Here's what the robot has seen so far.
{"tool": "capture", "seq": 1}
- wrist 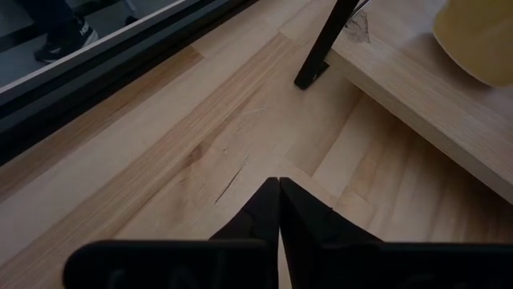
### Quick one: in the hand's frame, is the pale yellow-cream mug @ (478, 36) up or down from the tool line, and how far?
0.066 meters up

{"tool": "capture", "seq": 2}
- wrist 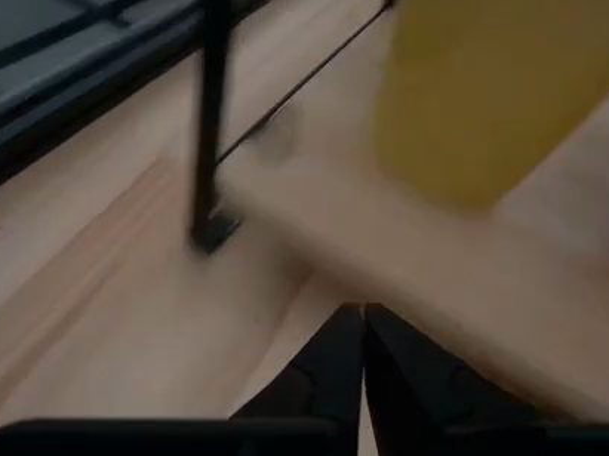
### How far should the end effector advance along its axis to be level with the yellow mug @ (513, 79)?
0.063 meters

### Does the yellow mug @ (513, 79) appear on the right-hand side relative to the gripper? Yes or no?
Yes

